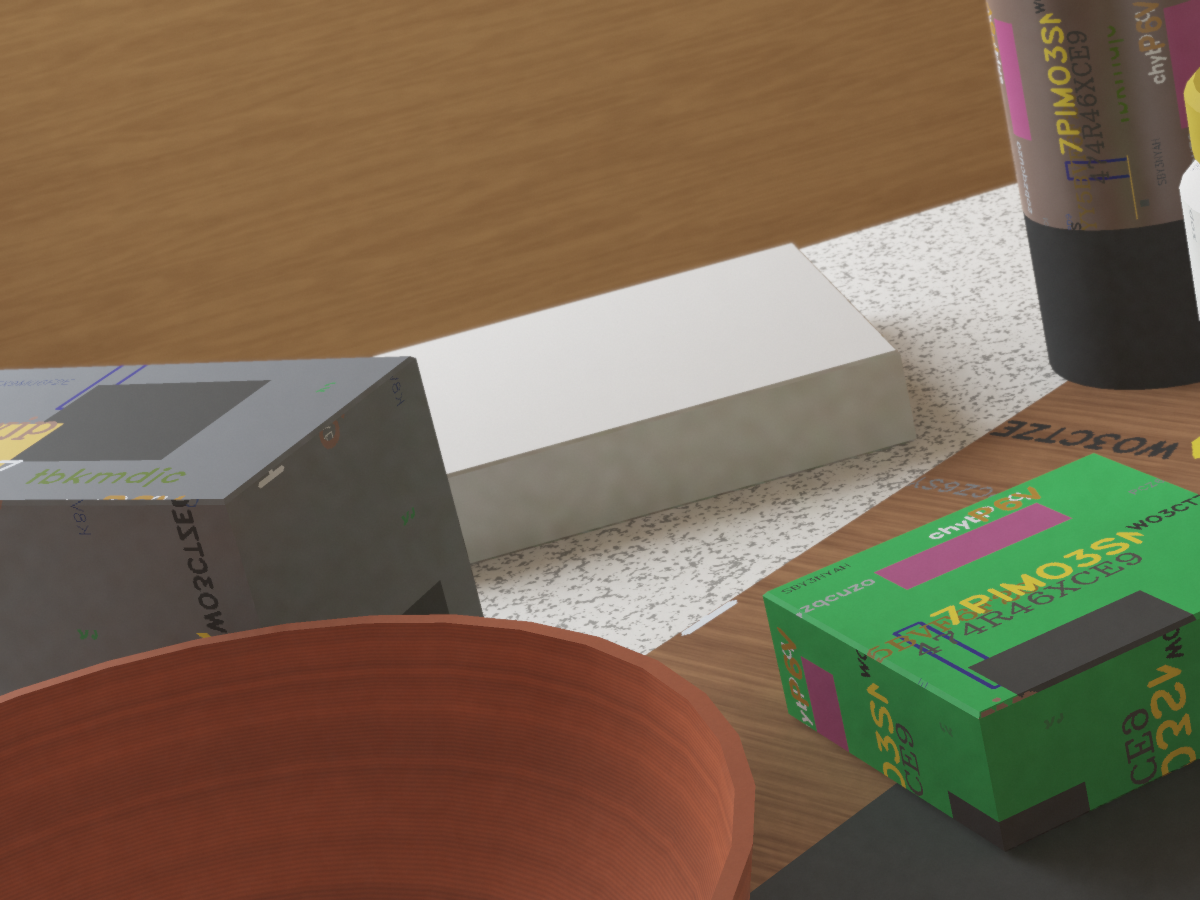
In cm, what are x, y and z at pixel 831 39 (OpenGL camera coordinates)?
(23.7, 42.0, -283.9)

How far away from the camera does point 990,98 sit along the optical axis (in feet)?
9.50

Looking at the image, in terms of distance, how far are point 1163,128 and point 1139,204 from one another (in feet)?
0.06

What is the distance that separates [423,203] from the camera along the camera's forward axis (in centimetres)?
280.4

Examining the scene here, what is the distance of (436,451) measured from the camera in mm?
553

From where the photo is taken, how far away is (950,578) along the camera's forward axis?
513 mm

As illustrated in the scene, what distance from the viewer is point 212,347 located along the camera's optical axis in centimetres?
280.5

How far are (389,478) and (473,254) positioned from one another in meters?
2.30

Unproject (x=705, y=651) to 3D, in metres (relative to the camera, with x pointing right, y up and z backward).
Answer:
(0.022, -0.041, -0.570)

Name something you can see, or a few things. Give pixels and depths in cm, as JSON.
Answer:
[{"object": "box", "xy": [1011, 649], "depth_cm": 48.1}]

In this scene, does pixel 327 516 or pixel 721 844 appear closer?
pixel 721 844

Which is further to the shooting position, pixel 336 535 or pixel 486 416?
pixel 486 416

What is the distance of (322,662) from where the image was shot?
482mm

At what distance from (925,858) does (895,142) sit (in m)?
2.46

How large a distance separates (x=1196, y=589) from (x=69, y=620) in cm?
20.9

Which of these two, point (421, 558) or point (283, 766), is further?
point (421, 558)

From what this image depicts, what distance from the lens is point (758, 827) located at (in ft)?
1.64

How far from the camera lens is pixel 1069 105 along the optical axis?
62.7 centimetres
